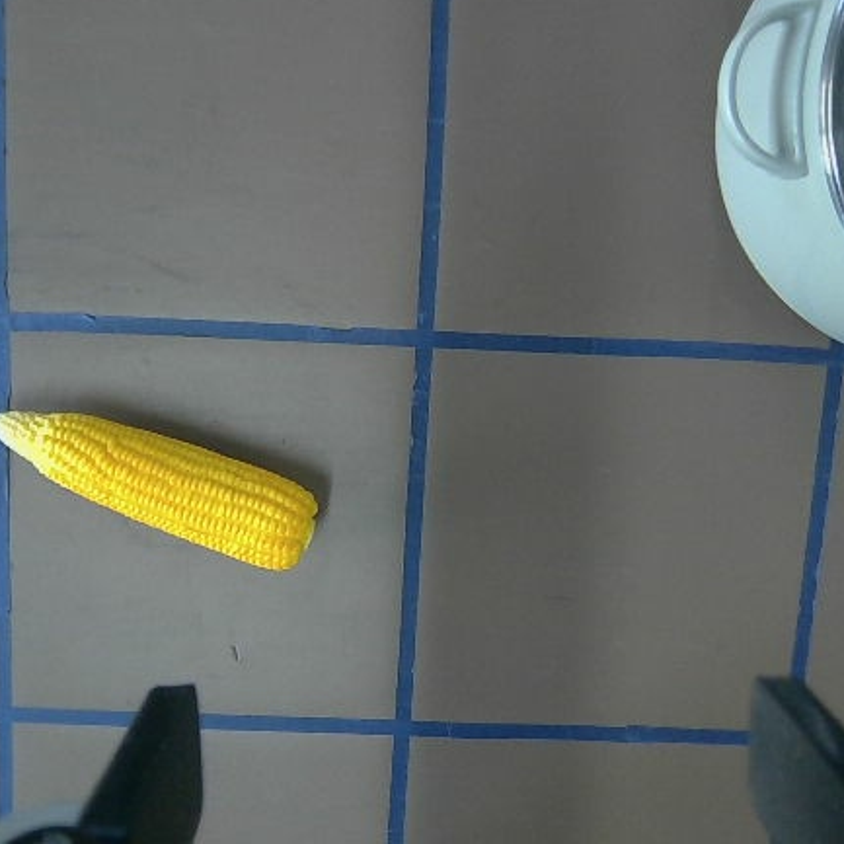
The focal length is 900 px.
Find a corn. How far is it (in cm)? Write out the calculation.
Location: (232, 507)
Endpoints: (137, 519), (166, 436)
Apparent span = √((166 − 137)² + (519 − 436)²) = 88 px
Real span ≈ 4.7 cm
Distance from the camera = focal length × real span ÷ apparent span = 900 × 4.7 ÷ 88 = 48.1 cm
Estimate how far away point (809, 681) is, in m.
0.550
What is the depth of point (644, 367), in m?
0.522
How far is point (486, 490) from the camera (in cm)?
53.0
